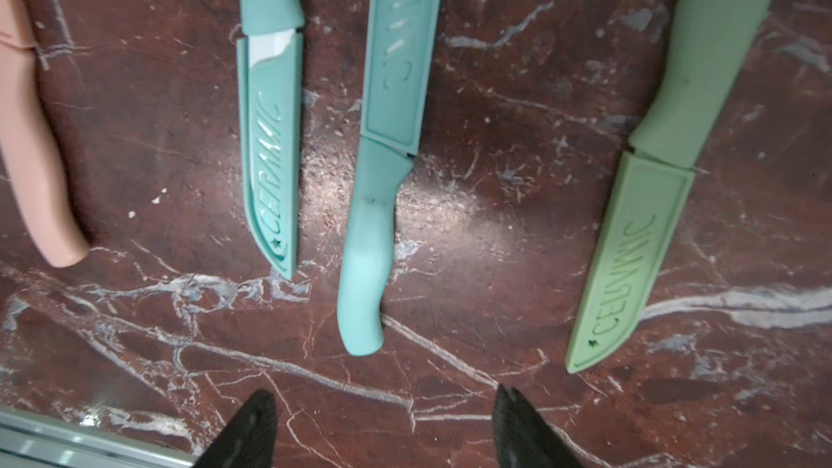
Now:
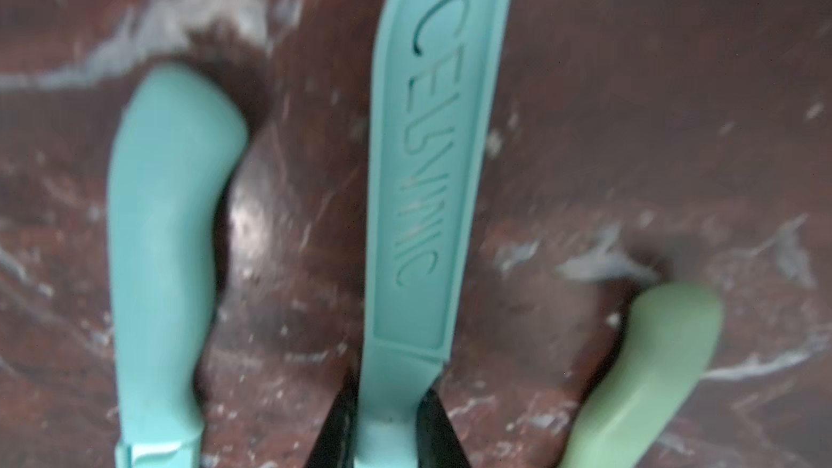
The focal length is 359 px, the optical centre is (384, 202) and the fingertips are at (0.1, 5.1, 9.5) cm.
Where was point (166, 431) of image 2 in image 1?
[275, 12]
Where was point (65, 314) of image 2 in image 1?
out of view
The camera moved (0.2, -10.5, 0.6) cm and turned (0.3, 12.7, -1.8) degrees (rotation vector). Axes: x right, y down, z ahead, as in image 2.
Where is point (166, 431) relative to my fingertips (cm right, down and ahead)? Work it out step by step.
In image 1: (275, 12)
Lens distortion: small
Without the rotation = (275, 12) rotated by (-0.3, -12.7, 1.8) degrees = (188, -9)
Parallax in y = -9 − 431 = -440 px
Pixels from centre = -9 − 202 = -211 px
Depth = (focal length × move down − pixels from centre × move ahead) ÷ parallax = (359 × (-10.5) − (-211) × 0.6) ÷ (-440) = (-3769.5 − (-126.6)) ÷ (-440) = -3642.9 ÷ (-440) = 8.3 cm
Right of the camera ≈ -5.0 cm
Down from the camera ≈ 4.9 cm
From the fingertips = (right, down, depth) − fingertips = (-5.0, 4.9, 8.3) − (0.1, 5.1, 9.5) = (-5.1, -0.2, -1.2) cm
Between the fingers? no
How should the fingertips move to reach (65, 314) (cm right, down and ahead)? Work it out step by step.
In image 1: out of view, so can't triangulate
Depth ≈ 8.2 cm
Right of the camera ≈ -7.3 cm
Down from the camera ≈ 2.4 cm
From the fingertips = (right, down, depth) − fingertips = (-7.3, 2.4, 8.2) − (0.1, 5.1, 9.5) = (-7.4, -2.7, -1.3) cm
Between the fingers? no
